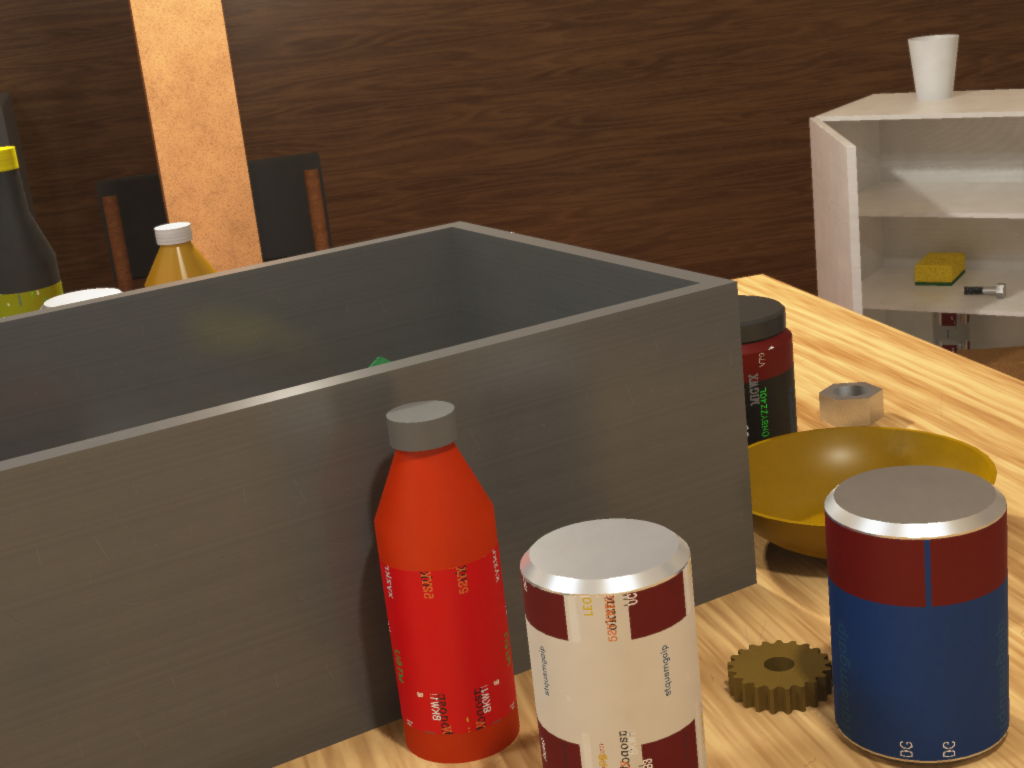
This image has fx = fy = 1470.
Estimate the distance that separates the bottle at (444, 593) and the can at (919, 613).
A) 19.8 cm
B) 29.9 cm
A)
Distance of the bottle at (444, 593) from the lens?
A) 63.5 cm
B) 129.8 cm
A)
Which sits further from the lens, the can at (919, 613) or the nut at (851, 404)?
A) the nut
B) the can
A)
Compared with pixel (804, 588), is the gear at (780, 677) farther from the camera?
A) Yes
B) No
B)
Depth to pixel (514, 605), please.
A) 72.4 cm
B) 335.6 cm
C) 155.9 cm
A)
